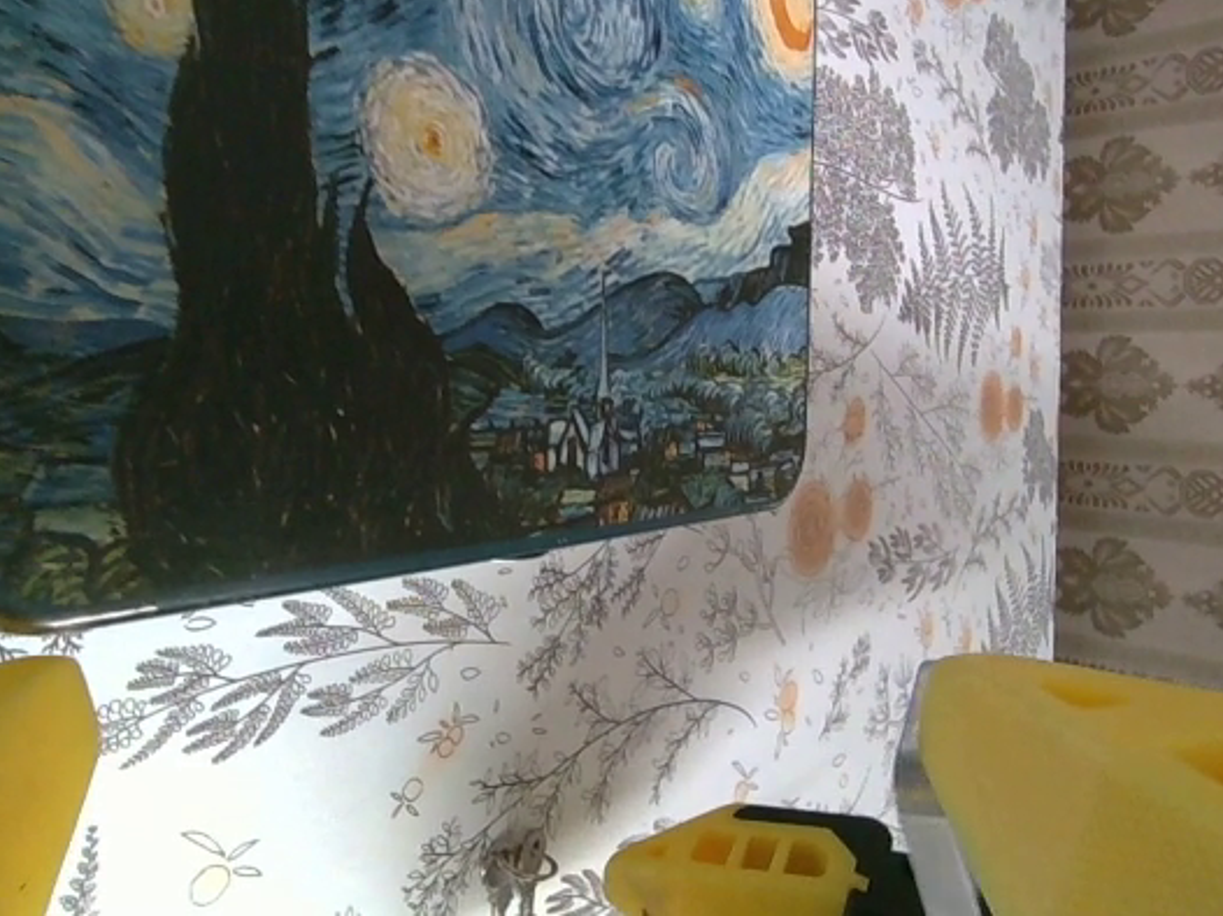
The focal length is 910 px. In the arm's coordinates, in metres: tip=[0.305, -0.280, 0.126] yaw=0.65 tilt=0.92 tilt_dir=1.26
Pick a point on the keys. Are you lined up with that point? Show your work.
Keys: at (528, 877)
Spot straight below the gripper: (340, 629)
Error right in the picture ≈ 0.114 m
Error up in the picture ≈ -0.107 m
Picture right, in the arm's axes = (cos(yaw), sin(yaw)) = (cos(0.65), sin(0.65)) = (0.796, 0.605)
Picture up, in the arm's axes = (-sin(yaw), cos(yaw)) = (-0.605, 0.796)
Move = error right × picture right + error up × picture up = 0.114 × (0.796, 0.605) + (-0.107) × (-0.605, 0.796) = (0.155, -0.016) m
Target = tip + move = (0.305, -0.280) + (0.155, -0.016) = (0.460, -0.296) m
Distance to move = √(0.155² + (-0.016)²) = 0.156 m
Lined up (within 0.02 m)? 0.156 ≥ 0.02, so no
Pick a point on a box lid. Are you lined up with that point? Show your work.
Box lid: at (356, 196)
Spot straight below the gripper: (340, 629)
Error right in the picture ≈ 0.003 m
Error up in the picture ≈ 0.057 m
Picture right, in the arm's axes = (cos(yaw), sin(yaw)) = (cos(0.65), sin(0.65)) = (0.796, 0.605)
Picture up, in the arm's axes = (-sin(yaw), cos(yaw)) = (-0.605, 0.796)
Move = error right × picture right + error up × picture up = 0.003 × (0.796, 0.605) + 0.057 × (-0.605, 0.796) = (-0.032, 0.047) m
Target = tip + move = (0.305, -0.280) + (-0.032, 0.047) = (0.273, -0.233) m
Distance to move = √((-0.032)² + 0.047²) = 0.057 m
Lined up (within 0.02 m)? 0.057 ≥ 0.02, so no
